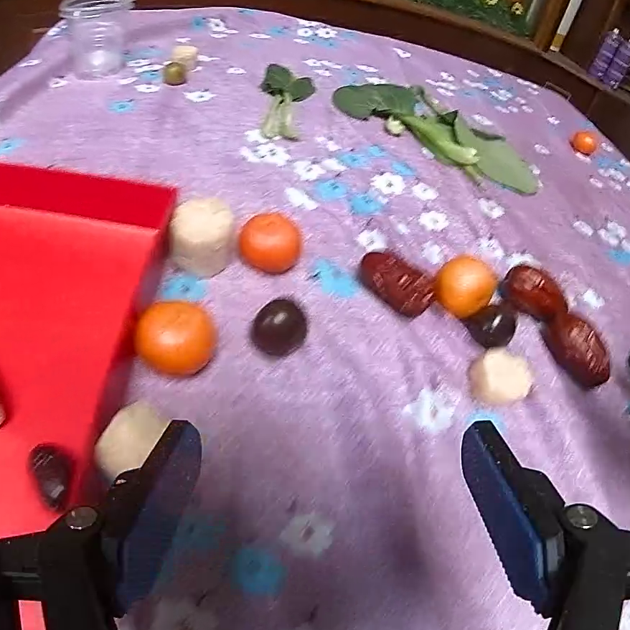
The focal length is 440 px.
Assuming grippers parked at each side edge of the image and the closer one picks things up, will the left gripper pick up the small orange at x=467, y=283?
no
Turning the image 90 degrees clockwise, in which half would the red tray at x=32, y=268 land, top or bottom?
top
